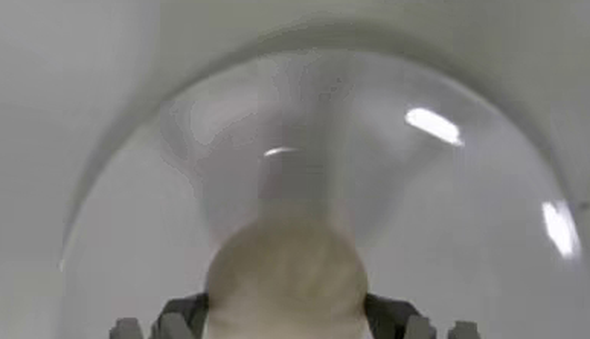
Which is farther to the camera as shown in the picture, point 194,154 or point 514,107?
point 514,107

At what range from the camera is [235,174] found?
30.0cm

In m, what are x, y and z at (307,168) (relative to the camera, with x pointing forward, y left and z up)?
(0.306, -0.006, 0.000)

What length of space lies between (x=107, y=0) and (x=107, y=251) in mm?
146

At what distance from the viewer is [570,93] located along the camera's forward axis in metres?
0.336

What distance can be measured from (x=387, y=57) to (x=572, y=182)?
0.494 feet

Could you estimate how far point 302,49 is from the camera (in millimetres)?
311

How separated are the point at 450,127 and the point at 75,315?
0.245 m

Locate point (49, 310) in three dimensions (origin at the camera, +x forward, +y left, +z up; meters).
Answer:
(0.288, 0.147, -0.084)

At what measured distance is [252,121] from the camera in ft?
0.970

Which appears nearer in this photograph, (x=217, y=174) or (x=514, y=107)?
(x=217, y=174)

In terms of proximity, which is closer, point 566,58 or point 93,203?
point 93,203

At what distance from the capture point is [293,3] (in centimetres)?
31.0

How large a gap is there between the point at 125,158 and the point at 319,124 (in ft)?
0.372

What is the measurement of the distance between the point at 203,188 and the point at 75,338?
0.112m

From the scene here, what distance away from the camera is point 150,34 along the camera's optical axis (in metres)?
0.298

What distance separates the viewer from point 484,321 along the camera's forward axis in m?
0.325

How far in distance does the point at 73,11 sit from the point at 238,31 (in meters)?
0.097

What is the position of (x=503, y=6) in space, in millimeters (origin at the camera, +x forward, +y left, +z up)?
(329, -130, 101)

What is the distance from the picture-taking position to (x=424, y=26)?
0.321 metres

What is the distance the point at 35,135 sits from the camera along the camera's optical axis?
0.288 metres
